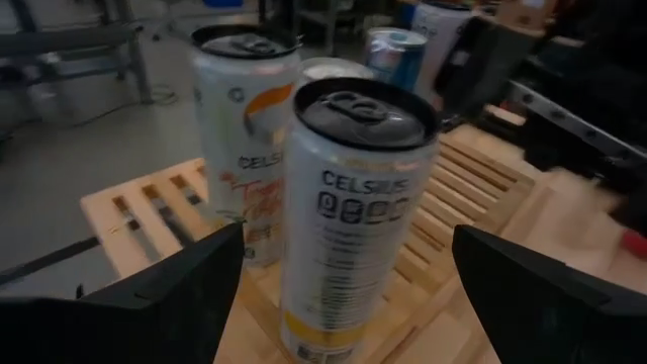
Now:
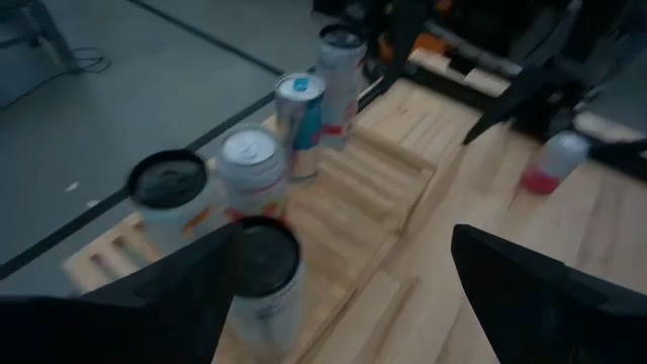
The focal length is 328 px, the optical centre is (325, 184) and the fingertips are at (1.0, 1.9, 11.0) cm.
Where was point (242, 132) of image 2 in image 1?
[327, 65]
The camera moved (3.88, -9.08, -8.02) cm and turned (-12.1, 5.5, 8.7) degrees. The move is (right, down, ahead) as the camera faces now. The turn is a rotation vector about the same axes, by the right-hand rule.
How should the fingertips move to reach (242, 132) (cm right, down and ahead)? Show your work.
Same point in image 1: (327, 65)
Lens distortion: small
With the camera's turn undone = (327, 65) rotated by (12.1, -5.5, -8.7) degrees = (268, -18)
Shift in y = -18 - 132 = -150 px
Pixels from centre = -18 - 184 = -202 px
Depth = (focal length * move down - pixels from centre * move ahead) / shift = (328 * (-9.08) - (-202) * (-8.02)) / (-150) = (-2978.24 - 1620.04) / (-150) = -4598.28 / (-150) = 30.7 cm
Right of the camera = (x - centre x) * depth / focal length = (242 - 325) * 30.7 / 328 = -7.8 cm
Down from the camera = (y - centre y) * depth / focal length = (132 - 184) * 30.7 / 328 = -4.9 cm
From the fingertips = (right, down, depth) - fingertips = (-7.8, -4.9, 30.7) - (1.0, 1.9, 11.0) = (-8.8, -6.8, 19.7) cm
Between the fingers? no
